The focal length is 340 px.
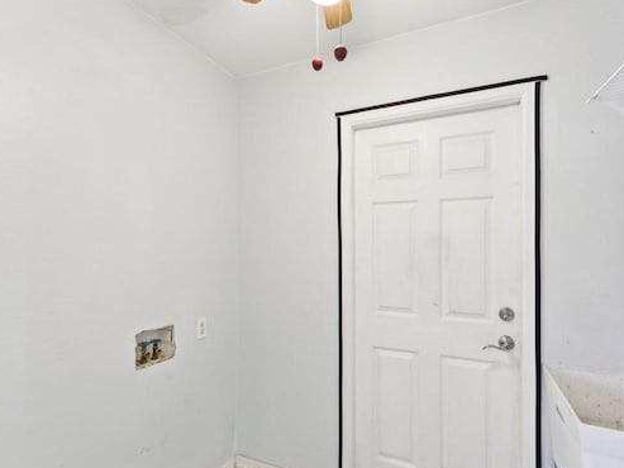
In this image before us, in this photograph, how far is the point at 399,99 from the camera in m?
1.74

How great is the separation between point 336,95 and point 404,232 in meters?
0.86

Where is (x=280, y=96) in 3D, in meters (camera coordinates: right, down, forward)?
(-0.19, -0.83, 2.07)

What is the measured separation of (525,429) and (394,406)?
24.1 inches

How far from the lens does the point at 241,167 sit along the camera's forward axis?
219 cm

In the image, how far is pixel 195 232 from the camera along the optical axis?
1.88 metres

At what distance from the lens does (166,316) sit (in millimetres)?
1698

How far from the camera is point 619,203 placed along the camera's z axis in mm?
1303

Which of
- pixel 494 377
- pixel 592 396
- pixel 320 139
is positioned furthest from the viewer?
pixel 320 139

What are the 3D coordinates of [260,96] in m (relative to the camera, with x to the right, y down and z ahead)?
(-0.32, -0.86, 2.14)

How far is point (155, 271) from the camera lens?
5.40 ft

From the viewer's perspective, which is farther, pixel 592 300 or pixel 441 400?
pixel 441 400

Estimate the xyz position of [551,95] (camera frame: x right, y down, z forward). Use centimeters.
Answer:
(105, -60, 143)

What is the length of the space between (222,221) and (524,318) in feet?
5.49

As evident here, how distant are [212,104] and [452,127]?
135cm

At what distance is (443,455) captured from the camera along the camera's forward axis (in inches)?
64.5

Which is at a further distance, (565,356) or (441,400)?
(441,400)

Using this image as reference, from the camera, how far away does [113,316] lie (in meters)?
1.46

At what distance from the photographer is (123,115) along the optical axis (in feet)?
5.02

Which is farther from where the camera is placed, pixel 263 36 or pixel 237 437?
pixel 237 437

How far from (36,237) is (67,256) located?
0.12 m

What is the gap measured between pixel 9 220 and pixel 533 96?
2.08m

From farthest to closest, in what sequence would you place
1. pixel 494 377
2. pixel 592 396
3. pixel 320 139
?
pixel 320 139
pixel 494 377
pixel 592 396
